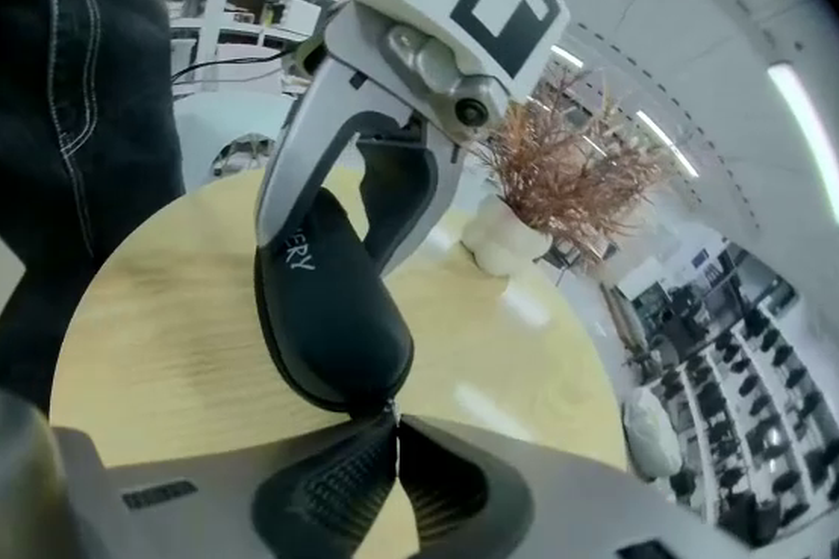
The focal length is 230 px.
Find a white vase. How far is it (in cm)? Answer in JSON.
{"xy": [508, 237], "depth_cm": 23.9}
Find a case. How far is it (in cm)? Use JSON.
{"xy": [324, 303], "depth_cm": 9.6}
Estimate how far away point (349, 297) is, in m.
0.100
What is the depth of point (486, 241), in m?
0.264
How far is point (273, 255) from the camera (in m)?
0.103
